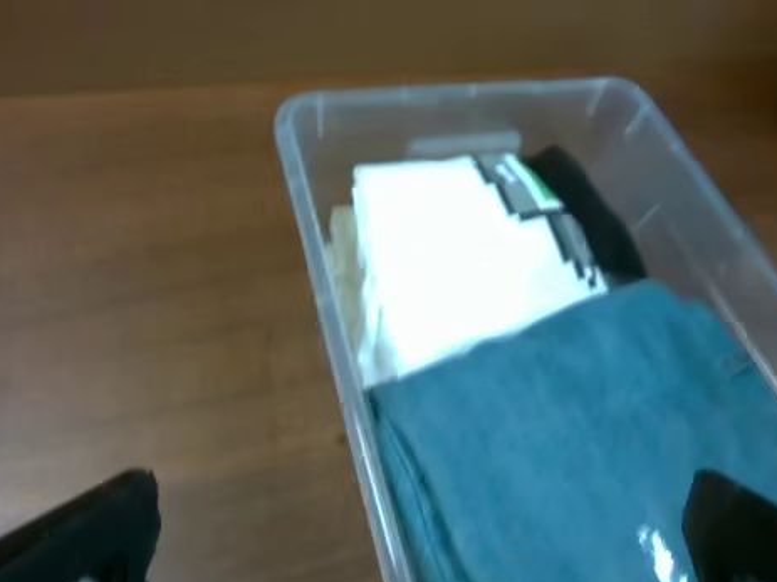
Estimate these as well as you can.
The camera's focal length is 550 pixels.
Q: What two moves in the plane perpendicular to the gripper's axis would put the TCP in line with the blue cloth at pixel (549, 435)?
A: Right 60 mm, down 102 mm.
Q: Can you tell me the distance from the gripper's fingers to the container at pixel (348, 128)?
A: 320 mm.
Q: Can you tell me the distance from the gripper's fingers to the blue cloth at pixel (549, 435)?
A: 182 mm.
